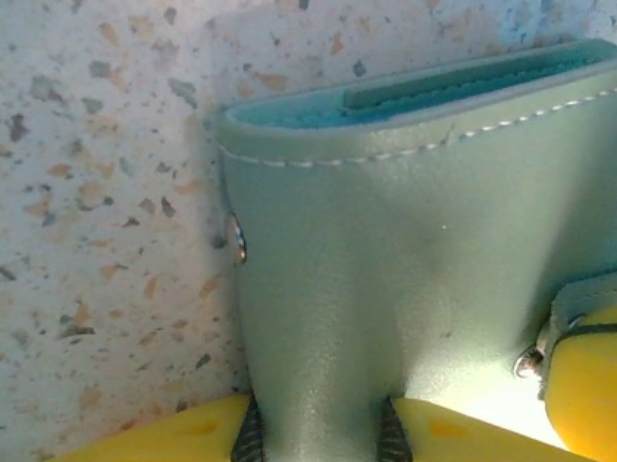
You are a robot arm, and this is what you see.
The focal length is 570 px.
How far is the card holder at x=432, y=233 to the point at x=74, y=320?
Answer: 47 mm
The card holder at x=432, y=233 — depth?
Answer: 75 mm
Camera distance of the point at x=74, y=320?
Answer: 72 mm
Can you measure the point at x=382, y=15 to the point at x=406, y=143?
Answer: 23 mm
